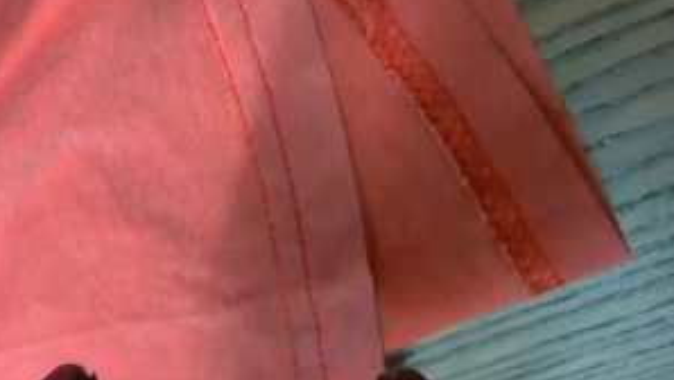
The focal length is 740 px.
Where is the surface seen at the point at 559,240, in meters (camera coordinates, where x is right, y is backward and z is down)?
(0.044, -0.154, 0.010)

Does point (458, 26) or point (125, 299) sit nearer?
point (458, 26)

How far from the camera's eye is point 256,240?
0.530 feet

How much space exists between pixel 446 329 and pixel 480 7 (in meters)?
0.071

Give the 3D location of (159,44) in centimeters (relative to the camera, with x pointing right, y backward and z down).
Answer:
(-3.6, -14.2, -2.9)

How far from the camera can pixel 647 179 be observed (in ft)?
0.484

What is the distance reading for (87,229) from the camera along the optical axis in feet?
0.542

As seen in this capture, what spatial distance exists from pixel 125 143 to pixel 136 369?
0.062 metres

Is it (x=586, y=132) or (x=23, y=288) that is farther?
(x=23, y=288)

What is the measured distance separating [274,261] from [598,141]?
7.0 centimetres

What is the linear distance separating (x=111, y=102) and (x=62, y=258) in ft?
0.148

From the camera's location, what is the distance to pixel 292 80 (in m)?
0.145

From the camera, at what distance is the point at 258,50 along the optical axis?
14.3cm

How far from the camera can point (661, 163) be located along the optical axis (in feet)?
0.478

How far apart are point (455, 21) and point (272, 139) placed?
4.3 cm

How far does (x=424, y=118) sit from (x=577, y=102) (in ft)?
0.091

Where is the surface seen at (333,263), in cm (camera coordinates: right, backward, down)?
(-0.1, -16.1, 1.6)

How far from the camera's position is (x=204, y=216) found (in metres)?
0.160

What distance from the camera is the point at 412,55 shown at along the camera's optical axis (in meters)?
0.141

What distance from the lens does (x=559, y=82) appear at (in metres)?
0.140
